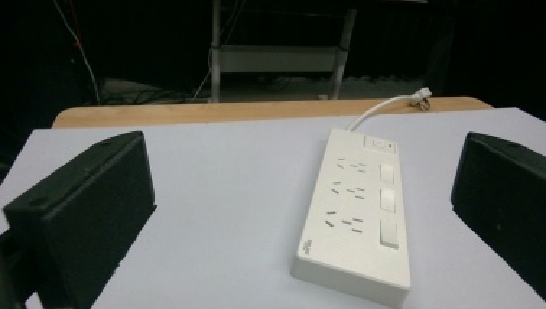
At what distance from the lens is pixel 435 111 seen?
1.832 feet

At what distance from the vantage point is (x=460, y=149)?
0.450 meters

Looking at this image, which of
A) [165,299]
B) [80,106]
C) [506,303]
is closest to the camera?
[165,299]

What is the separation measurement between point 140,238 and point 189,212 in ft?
0.157

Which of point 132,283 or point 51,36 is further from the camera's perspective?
point 51,36

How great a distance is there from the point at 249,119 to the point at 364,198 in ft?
0.825

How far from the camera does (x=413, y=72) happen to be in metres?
2.563

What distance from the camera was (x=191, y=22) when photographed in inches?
69.64

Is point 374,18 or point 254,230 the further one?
point 374,18

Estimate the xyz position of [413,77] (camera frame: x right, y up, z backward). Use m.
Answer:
(1.171, 0.642, -2.579)

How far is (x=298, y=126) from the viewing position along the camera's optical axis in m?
0.458

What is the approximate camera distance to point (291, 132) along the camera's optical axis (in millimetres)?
442

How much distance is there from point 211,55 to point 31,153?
5.012ft

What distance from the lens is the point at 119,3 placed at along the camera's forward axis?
1722 mm

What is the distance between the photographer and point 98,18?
69.52 inches

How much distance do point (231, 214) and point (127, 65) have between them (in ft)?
6.290

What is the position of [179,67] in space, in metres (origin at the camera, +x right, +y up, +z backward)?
(-0.559, 0.525, -1.900)

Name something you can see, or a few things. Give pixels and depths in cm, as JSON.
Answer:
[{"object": "power strip", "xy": [357, 212], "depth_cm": 28.0}]
